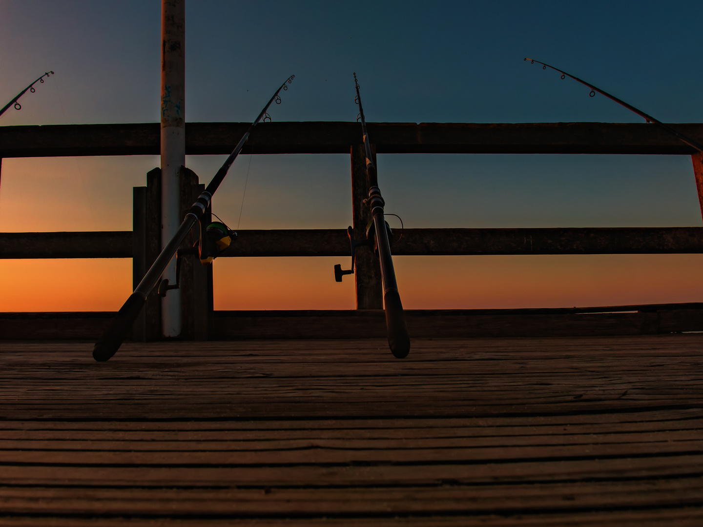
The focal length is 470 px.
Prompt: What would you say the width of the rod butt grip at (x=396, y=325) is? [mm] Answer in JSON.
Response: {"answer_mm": 36}

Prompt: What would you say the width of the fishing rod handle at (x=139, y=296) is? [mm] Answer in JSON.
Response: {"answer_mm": 33}

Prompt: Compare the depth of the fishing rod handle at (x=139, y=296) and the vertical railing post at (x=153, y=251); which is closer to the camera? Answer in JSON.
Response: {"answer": "fishing rod handle"}

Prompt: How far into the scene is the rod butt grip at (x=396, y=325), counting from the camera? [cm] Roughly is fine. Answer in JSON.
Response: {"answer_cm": 95}

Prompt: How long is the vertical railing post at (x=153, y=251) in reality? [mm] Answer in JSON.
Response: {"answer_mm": 808}

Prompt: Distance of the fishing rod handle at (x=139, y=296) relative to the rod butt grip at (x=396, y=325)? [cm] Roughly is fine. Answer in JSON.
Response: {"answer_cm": 64}

